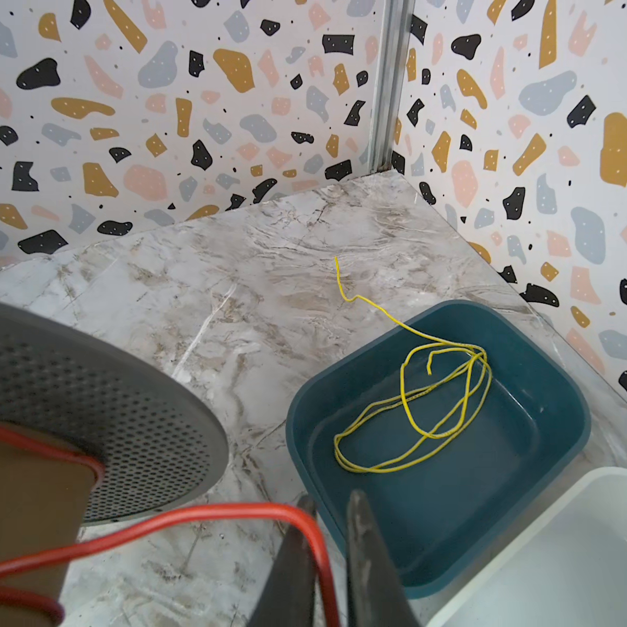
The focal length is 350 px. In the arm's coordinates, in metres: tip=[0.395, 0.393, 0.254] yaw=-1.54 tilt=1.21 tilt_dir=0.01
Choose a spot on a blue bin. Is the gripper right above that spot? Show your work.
Blue bin: pixel (446, 503)
Going straight down, the gripper lands at: (315, 604)
Error right in the picture ≈ 0.112 m
Error up in the picture ≈ 0.063 m
Picture right, in the arm's axes = (cos(yaw), sin(yaw)) = (cos(-1.54), sin(-1.54)) = (0.031, -1.000)
Picture up, in the arm's axes = (-sin(yaw), cos(yaw)) = (1.000, 0.031)
Move = error right × picture right + error up × picture up = 0.112 × (0.031, -1.000) + 0.063 × (1.000, 0.031) = (0.066, -0.110) m
Target = tip + move = (0.395, 0.393) + (0.066, -0.110) = (0.461, 0.283) m
Distance to move = √(0.066² + (-0.110)²) = 0.128 m
Lined up (within 0.02 m)? 0.128 ≥ 0.02, so no
